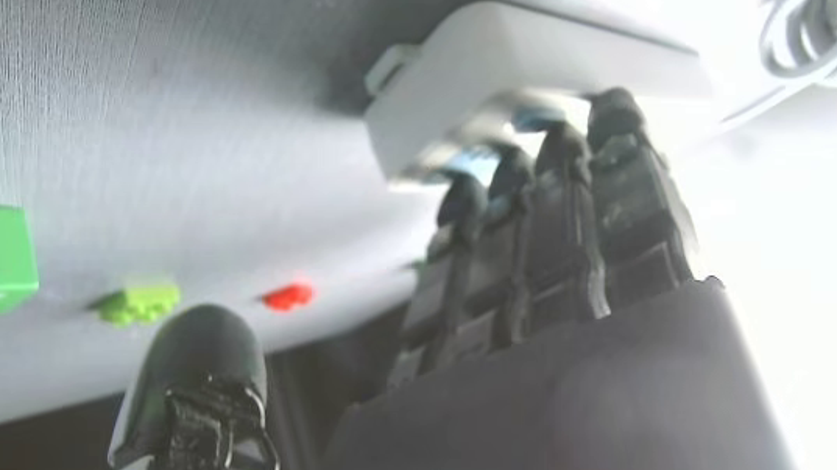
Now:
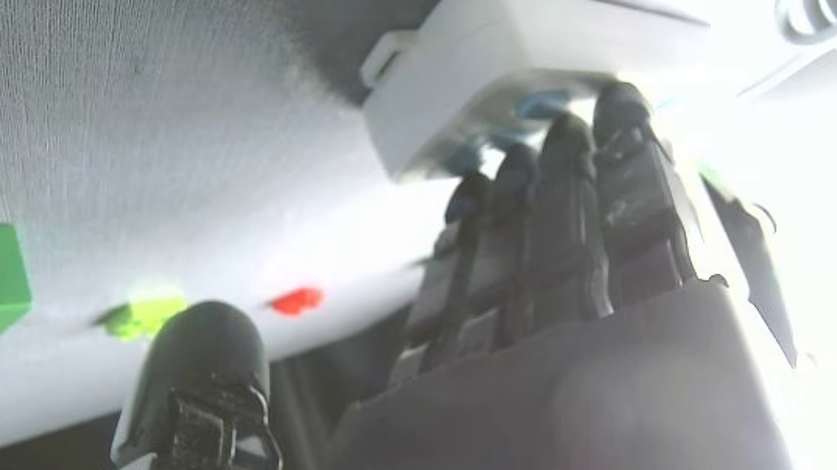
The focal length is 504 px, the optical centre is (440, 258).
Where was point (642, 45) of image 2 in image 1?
[629, 73]
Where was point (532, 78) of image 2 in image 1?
[524, 99]
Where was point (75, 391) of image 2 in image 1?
[62, 376]
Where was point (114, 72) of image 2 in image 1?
[134, 71]
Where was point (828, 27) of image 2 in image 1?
[809, 62]
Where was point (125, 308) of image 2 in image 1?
[120, 295]
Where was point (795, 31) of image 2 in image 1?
[778, 65]
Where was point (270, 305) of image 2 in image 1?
[261, 300]
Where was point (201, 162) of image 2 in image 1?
[207, 159]
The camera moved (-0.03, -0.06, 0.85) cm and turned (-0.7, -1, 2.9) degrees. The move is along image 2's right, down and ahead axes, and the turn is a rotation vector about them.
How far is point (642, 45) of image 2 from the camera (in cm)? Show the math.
Match in image 1: (629, 73)
Lens distortion: small
With the camera's turn undone = (629, 73) rotated by (0.7, 1, -2.9) degrees = (630, 55)
Parallax in x = 630 − 642 = -12 px
Pixels from centre = 630 − 440 = 190 px
Depth = (focal length × move right − pixels from centre × move ahead) / parallax = (504 × (-0.03) − 190 × 0.85) / (-12) = (-15.12 − 161.5) / (-12) = -176.62 / (-12) = 14.7 cm
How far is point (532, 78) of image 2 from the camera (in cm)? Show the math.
Match in image 1: (524, 99)
Lens distortion: small
With the camera's turn undone = (524, 99) rotated by (0.7, 1, -2.9) degrees = (525, 87)
Parallax in y = 87 − 78 = 9 px, too small to triangulate
Estimated depth ≈ 11.8 cm
